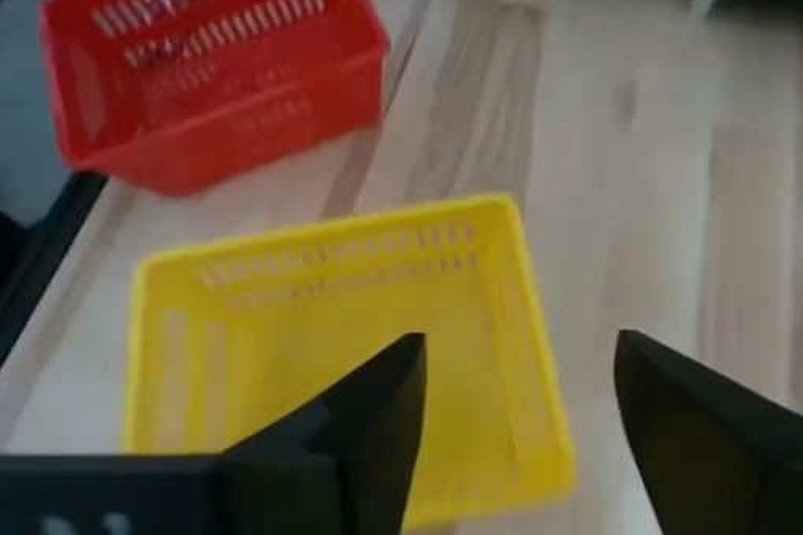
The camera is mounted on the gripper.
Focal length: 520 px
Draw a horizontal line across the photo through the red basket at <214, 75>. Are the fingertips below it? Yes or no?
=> yes
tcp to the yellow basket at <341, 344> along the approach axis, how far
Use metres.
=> 0.115 m
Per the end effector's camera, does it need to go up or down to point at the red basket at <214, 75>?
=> up
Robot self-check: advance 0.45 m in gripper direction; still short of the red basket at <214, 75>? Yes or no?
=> no
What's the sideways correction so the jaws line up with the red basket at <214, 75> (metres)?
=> left 0.160 m
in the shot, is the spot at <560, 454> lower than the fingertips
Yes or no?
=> yes
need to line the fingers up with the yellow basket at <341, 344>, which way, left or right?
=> left
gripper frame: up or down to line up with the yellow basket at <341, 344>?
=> down
